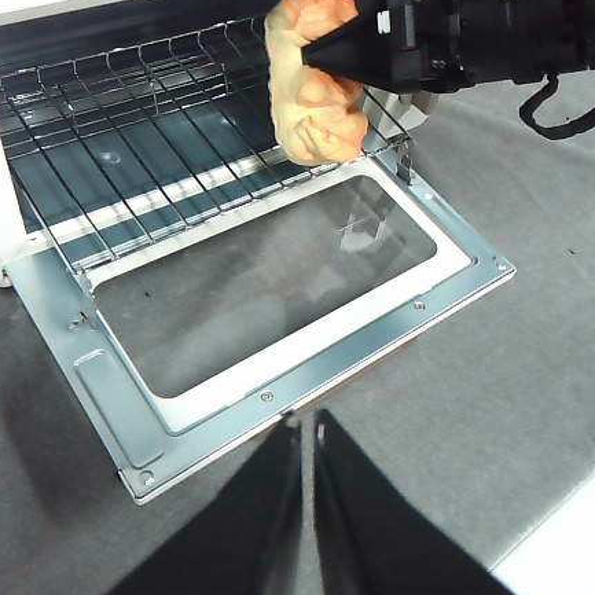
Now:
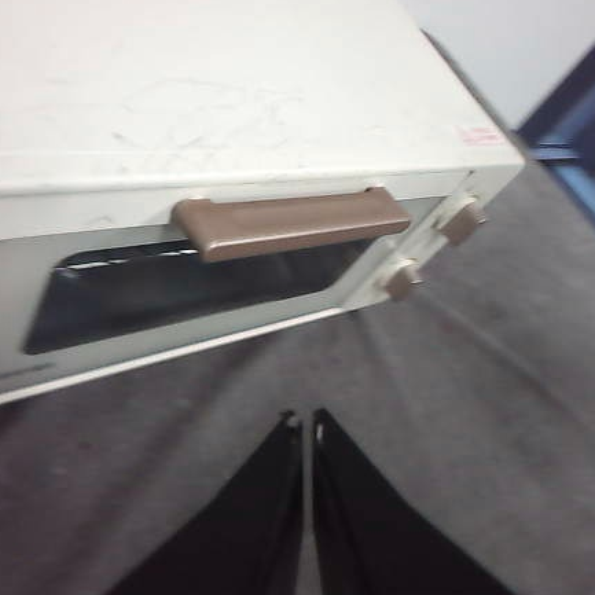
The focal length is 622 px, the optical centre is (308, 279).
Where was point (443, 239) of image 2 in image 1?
hidden
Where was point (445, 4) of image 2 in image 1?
out of view
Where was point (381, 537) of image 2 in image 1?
on the gripper
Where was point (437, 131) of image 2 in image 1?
out of view
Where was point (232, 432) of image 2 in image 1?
[288, 263]
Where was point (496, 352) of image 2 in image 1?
[576, 148]
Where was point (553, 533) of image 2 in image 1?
out of view
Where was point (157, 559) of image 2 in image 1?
on the gripper
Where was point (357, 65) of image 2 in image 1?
out of view
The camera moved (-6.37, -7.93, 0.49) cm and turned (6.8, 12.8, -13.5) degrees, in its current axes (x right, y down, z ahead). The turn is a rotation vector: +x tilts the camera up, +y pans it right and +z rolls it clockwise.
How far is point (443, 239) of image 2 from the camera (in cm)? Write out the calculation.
Match in image 1: hidden, so can't triangulate
Estimated depth ≈ 48.7 cm
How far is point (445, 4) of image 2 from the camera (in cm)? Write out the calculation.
Match in image 1: out of view, so can't triangulate
Estimated depth ≈ 109.9 cm
